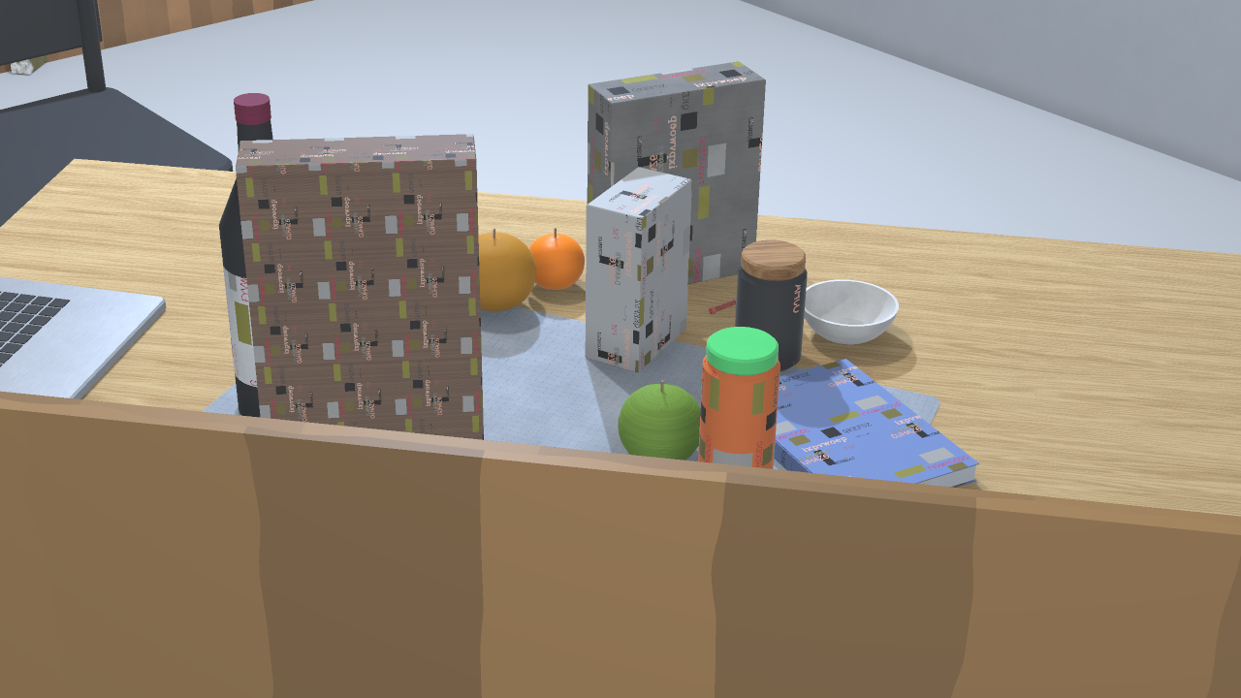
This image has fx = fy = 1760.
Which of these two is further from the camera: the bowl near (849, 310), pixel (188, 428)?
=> Between the bowl near (849, 310) and pixel (188, 428), the more distant from the lens is the bowl near (849, 310).
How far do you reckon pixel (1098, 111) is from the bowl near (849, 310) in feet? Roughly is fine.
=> The distance separating pixel (1098, 111) and the bowl near (849, 310) is roughly 8 ft.
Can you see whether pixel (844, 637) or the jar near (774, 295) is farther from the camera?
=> Of pixel (844, 637) and the jar near (774, 295), the camera is farther from the jar near (774, 295).
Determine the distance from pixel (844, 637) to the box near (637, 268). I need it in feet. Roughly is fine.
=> The vector from pixel (844, 637) to the box near (637, 268) has a length of 2 ft.
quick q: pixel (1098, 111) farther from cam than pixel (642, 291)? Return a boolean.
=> true
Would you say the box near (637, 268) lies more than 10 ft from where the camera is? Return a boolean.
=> false
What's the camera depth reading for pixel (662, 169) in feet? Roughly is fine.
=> The distance between the lens and pixel (662, 169) is 6 ft.
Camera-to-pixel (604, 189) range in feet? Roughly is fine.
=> As far as I can tell, pixel (604, 189) is 6 ft from the camera.
